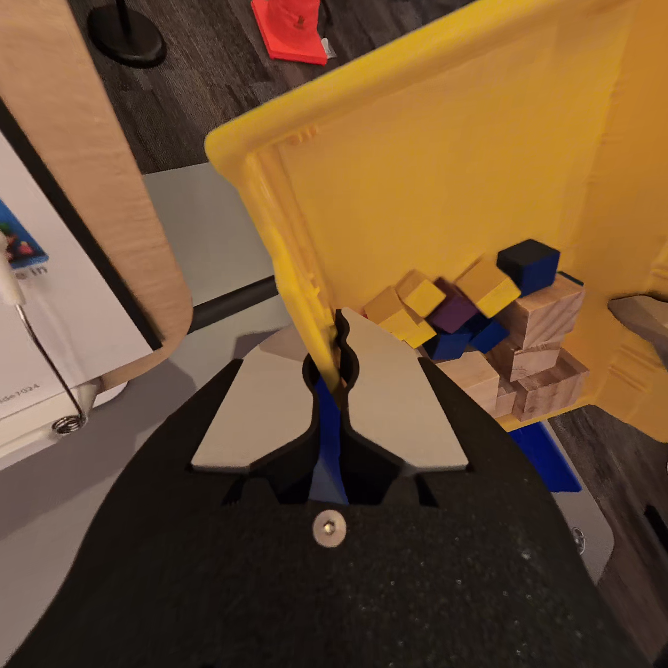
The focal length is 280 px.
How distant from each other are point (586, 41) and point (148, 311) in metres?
0.25

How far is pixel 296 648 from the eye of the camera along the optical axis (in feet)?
0.12

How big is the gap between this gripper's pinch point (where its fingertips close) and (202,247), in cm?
23.7

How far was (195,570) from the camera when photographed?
0.145ft

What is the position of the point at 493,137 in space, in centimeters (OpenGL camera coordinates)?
(8.2, 10.1, -14.5)

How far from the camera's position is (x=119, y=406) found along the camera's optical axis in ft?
0.83

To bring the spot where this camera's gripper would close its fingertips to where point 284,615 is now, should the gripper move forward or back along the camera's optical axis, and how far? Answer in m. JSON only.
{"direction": "back", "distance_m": 0.103}

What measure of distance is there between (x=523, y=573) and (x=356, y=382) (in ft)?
0.17

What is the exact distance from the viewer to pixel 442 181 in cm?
15.3

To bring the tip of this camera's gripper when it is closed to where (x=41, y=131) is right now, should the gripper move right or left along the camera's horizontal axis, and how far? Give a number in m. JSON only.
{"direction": "left", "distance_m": 0.089}

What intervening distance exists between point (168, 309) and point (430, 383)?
0.14 metres

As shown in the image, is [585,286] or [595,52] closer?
[595,52]

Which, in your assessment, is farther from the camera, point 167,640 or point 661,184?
point 661,184

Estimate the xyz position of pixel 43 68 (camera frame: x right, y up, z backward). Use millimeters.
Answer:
(-83, 76, -80)

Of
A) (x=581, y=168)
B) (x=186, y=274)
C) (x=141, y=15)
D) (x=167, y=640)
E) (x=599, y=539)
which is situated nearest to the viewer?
(x=167, y=640)

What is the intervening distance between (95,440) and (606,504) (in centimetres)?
217.4

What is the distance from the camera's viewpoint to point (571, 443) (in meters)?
1.46

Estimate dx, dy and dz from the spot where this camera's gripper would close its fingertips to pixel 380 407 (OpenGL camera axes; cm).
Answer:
(1.4, -3.0, 6.6)

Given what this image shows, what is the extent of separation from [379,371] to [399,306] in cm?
9.4

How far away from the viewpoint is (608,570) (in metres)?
1.36

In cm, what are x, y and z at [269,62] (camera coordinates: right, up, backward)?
(-29.2, 122.7, -126.8)

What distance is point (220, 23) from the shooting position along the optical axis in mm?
1217

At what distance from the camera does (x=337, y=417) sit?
0.933 ft

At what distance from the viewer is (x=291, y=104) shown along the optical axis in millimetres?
62

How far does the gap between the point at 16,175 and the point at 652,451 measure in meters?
2.70

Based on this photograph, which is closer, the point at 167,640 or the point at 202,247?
the point at 167,640

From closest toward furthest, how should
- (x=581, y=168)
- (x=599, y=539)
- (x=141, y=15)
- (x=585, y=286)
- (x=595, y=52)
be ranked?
(x=595, y=52)
(x=581, y=168)
(x=585, y=286)
(x=599, y=539)
(x=141, y=15)
